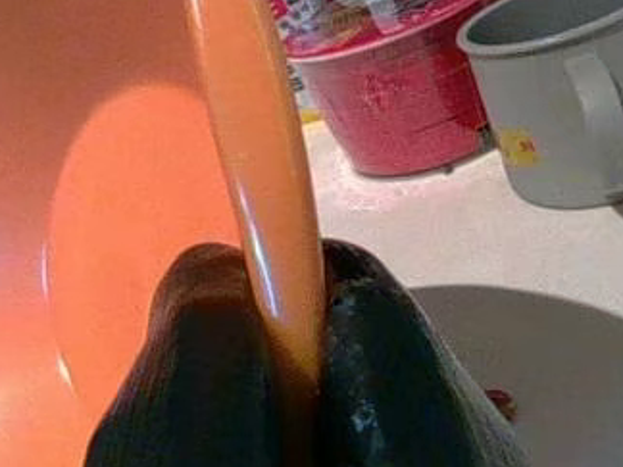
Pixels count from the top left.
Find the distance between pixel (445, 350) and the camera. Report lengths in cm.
7 centimetres
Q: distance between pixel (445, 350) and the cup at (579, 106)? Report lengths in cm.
27 centimetres
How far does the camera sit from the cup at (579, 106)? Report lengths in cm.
31 centimetres
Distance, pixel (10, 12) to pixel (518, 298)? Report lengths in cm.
21 centimetres
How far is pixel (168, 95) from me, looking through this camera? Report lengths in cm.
17 centimetres
